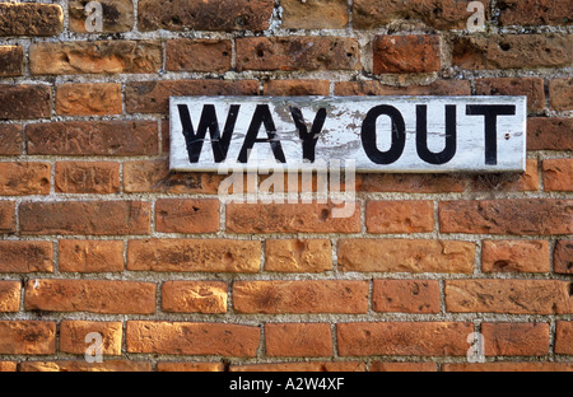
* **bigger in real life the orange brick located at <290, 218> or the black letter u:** orange brick
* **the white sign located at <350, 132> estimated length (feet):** 2
